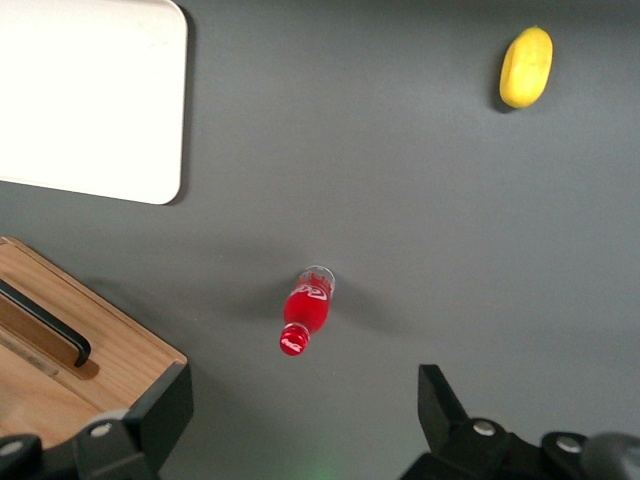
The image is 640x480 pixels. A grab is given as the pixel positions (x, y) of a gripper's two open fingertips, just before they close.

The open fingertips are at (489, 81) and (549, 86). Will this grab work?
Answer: Yes

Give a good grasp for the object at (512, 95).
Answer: [[489, 56], [556, 78]]

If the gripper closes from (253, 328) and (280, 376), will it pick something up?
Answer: No

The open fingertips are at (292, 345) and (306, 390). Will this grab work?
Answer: No

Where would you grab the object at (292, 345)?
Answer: [[275, 323], [319, 338]]

